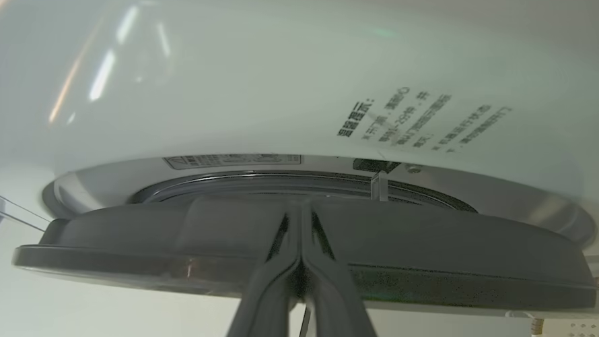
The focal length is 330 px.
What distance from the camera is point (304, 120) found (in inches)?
4.04

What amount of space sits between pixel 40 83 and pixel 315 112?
80mm

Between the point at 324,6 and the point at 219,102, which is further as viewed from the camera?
the point at 219,102

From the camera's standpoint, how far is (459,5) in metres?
0.067

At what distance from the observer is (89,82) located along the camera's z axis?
3.56 inches

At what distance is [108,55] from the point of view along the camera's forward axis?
0.080 metres

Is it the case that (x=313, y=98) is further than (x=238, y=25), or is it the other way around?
(x=313, y=98)

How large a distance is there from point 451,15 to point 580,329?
518 millimetres

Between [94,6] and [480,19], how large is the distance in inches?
3.20

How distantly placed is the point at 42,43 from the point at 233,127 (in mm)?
54

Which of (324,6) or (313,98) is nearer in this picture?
(324,6)

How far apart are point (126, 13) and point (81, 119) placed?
0.183 ft

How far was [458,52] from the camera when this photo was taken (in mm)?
74

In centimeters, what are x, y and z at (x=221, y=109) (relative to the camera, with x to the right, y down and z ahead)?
(-2.4, -1.8, 10.0)

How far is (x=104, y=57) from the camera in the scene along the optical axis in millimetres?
81

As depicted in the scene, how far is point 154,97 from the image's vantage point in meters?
0.096

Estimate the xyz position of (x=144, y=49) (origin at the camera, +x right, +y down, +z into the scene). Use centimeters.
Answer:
(-3.8, -2.9, 7.8)

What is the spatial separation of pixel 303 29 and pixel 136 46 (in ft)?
0.134

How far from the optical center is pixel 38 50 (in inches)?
3.12

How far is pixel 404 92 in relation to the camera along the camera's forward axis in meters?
0.087

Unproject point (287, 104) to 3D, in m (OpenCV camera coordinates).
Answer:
(-0.004, -0.018, 0.095)
